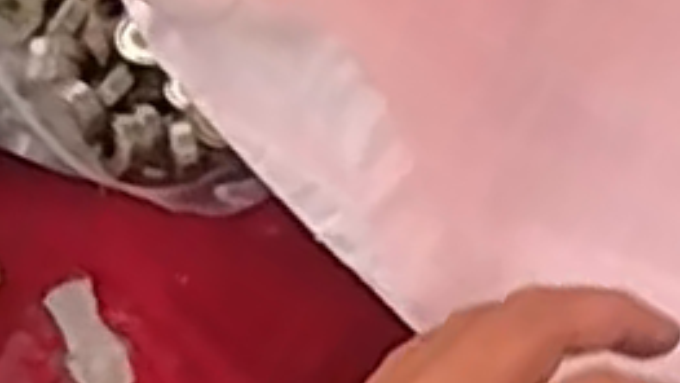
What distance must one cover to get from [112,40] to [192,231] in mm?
70

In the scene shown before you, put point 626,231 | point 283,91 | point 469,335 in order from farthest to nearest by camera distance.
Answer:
point 626,231
point 283,91
point 469,335

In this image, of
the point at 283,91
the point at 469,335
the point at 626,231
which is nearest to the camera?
the point at 469,335

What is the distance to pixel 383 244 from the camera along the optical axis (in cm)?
46.9

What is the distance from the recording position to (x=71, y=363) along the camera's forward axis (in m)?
0.49

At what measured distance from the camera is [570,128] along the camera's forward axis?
1.731 feet

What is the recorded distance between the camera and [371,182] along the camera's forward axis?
0.47 metres

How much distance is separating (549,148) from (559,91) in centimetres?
2.4

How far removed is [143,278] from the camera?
501 mm

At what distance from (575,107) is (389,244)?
9.9 cm

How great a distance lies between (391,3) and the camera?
532mm

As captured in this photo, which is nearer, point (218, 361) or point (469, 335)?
point (469, 335)

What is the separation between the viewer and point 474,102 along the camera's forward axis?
521 millimetres

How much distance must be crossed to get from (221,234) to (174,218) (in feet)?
0.05

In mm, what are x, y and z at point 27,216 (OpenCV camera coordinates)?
(-97, 8, 503)

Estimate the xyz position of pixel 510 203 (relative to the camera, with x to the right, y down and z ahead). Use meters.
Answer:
(0.053, 0.004, 0.503)

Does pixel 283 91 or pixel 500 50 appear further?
pixel 500 50

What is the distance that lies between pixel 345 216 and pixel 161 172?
0.261 ft

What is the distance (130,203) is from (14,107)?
0.05m

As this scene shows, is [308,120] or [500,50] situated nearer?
[308,120]

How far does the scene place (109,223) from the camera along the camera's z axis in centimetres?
50.7

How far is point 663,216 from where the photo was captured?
0.52 m

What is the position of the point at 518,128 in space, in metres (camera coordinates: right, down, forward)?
(0.057, -0.020, 0.522)
